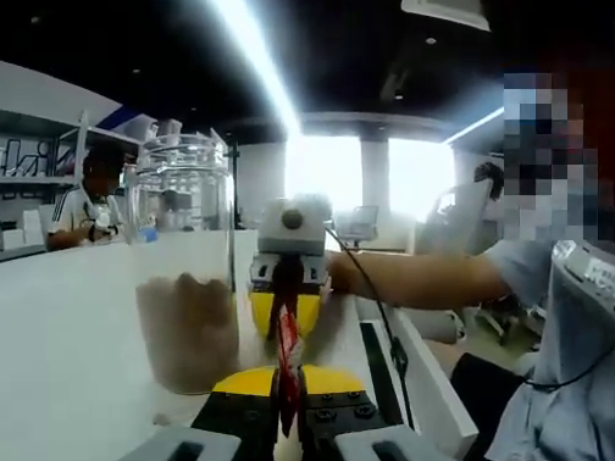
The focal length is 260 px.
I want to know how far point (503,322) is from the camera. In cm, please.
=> 147.2 cm.
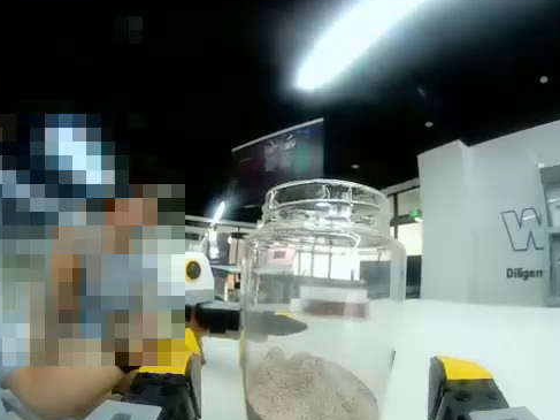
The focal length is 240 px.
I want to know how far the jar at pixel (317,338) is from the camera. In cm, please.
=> 7.7 cm.
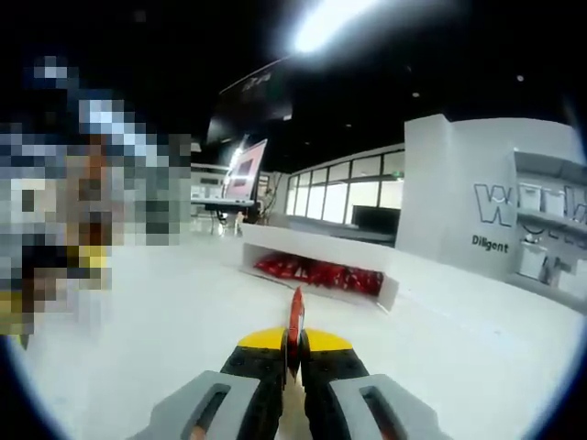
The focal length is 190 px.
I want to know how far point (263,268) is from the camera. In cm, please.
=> 33.5 cm.
